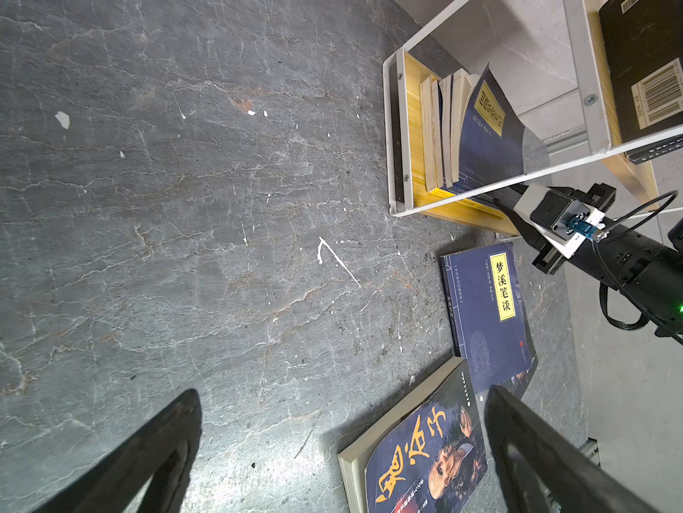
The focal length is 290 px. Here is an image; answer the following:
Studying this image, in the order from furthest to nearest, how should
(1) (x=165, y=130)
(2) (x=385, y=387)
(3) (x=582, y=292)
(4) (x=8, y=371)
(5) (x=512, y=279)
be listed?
(3) (x=582, y=292) > (5) (x=512, y=279) > (2) (x=385, y=387) > (1) (x=165, y=130) > (4) (x=8, y=371)

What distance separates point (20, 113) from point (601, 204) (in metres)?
0.473

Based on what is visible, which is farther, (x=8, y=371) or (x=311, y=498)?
(x=311, y=498)

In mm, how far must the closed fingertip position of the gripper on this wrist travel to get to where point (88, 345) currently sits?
176

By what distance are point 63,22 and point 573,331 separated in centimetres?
104.5

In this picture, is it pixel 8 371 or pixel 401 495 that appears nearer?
pixel 8 371

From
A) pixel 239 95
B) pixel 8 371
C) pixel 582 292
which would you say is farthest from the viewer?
pixel 582 292

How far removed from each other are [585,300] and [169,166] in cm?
95.0

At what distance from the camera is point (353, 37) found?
1.166 ft

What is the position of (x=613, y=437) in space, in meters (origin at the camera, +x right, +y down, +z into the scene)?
(0.648, 0.403, 0.695)

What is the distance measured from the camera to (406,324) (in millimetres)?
356

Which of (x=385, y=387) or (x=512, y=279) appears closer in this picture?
(x=385, y=387)

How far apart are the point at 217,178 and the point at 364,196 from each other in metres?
0.163

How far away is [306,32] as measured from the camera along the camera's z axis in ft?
1.019

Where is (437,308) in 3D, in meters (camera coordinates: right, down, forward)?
(0.133, 0.066, 0.398)

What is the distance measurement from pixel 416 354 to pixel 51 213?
35.7cm

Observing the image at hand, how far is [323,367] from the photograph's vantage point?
27.7cm

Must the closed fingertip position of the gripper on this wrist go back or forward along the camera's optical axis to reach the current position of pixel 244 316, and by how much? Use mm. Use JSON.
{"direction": "forward", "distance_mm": 142}

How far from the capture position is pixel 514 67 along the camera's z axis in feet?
1.859

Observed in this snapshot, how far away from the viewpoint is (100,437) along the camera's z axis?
179mm

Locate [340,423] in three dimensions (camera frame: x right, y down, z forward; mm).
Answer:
(0, 149, 283)

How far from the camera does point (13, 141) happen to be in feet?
0.553

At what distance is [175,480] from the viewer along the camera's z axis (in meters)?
0.085

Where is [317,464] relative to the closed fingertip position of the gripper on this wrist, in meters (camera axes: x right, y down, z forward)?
(-0.021, 0.125, 0.167)

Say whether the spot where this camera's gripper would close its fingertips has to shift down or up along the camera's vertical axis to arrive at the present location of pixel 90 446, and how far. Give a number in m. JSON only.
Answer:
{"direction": "down", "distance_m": 0.058}

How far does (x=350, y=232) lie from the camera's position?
1.037ft

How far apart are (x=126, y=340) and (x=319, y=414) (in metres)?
0.166
